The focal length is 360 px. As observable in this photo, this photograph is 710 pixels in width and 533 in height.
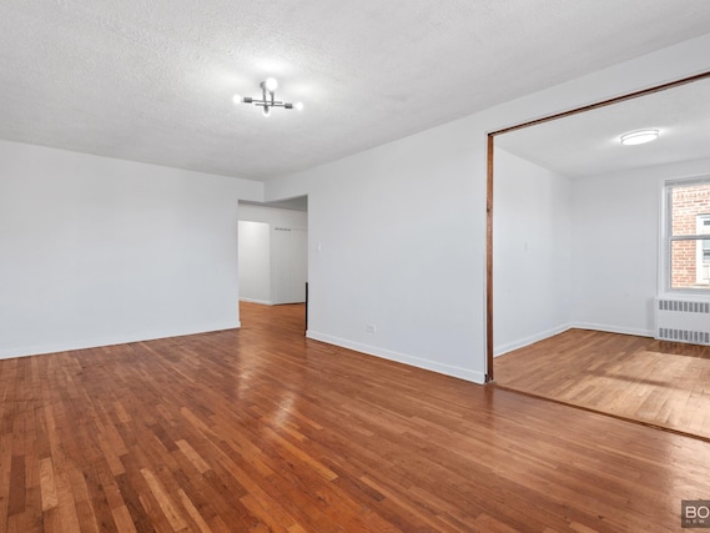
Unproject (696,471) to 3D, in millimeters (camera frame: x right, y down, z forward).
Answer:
(1955, 1172, 2110)

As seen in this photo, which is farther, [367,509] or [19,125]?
[19,125]

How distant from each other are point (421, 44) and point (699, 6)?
1592 mm

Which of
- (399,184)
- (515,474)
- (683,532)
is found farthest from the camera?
(399,184)

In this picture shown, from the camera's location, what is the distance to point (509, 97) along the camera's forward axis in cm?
331

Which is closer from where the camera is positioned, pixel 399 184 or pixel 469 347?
pixel 469 347

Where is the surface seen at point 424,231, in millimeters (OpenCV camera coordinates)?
(795, -401, 4116)

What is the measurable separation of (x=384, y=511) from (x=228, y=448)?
1.11 meters

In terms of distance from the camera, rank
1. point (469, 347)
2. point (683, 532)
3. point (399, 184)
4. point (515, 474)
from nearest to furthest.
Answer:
point (683, 532) < point (515, 474) < point (469, 347) < point (399, 184)

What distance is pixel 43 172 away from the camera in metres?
4.57

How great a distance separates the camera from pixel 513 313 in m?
4.89

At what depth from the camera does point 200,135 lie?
4184 millimetres

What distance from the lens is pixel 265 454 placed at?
7.25 feet

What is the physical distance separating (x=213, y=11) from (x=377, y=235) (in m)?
3.04

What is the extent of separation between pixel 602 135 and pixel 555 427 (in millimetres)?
3565

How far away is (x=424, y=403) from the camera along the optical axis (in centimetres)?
307

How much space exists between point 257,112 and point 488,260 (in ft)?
9.03

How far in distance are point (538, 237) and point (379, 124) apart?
321 centimetres

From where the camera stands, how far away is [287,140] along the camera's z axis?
440cm

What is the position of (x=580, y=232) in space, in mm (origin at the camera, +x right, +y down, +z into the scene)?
(4036, -605, 6527)

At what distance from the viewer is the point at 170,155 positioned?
16.3 feet

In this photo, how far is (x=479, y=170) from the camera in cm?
363
